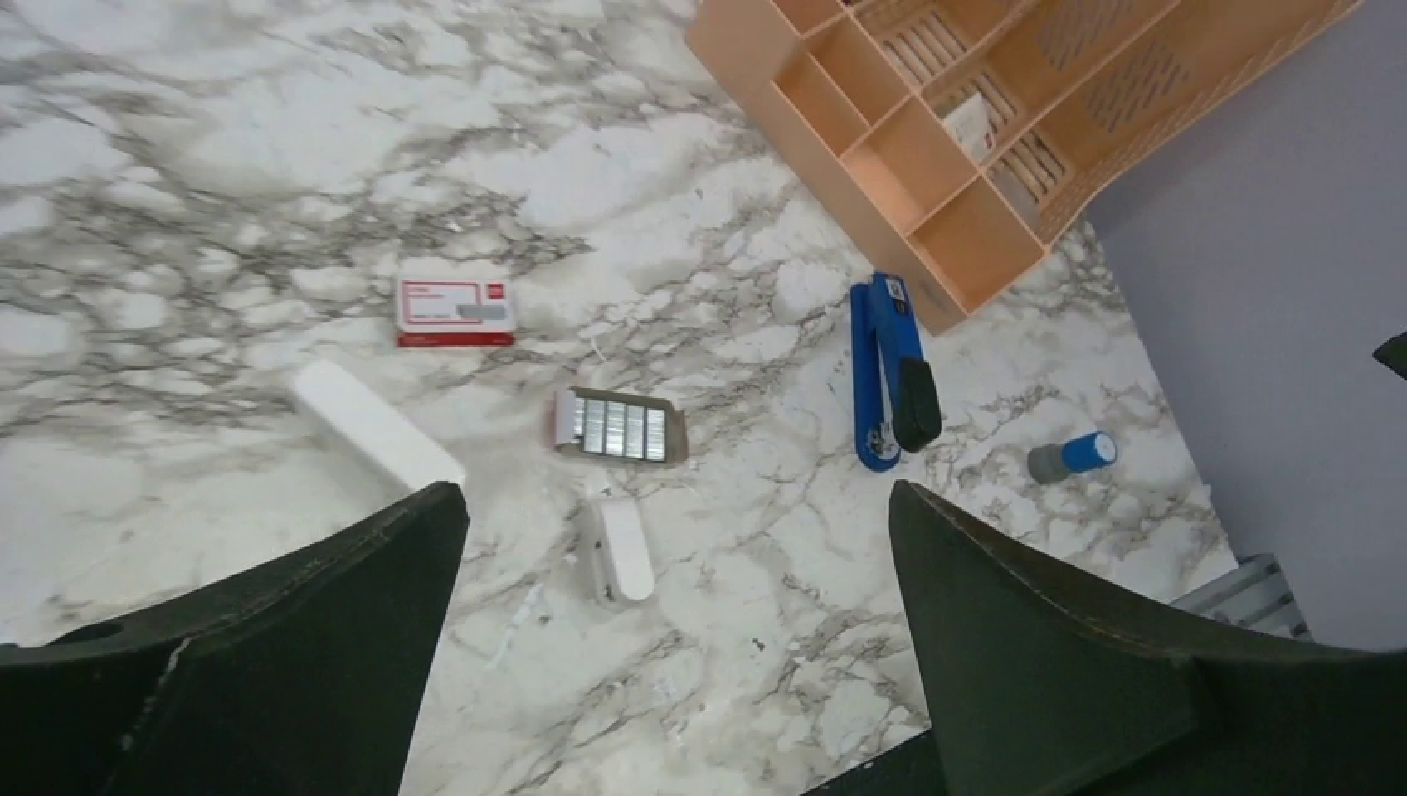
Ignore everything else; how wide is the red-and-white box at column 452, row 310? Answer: Approx. 1.6 inches.
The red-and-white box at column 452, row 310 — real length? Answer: Approx. 2.6 inches.
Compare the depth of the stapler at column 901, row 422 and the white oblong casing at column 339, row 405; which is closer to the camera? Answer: The white oblong casing.
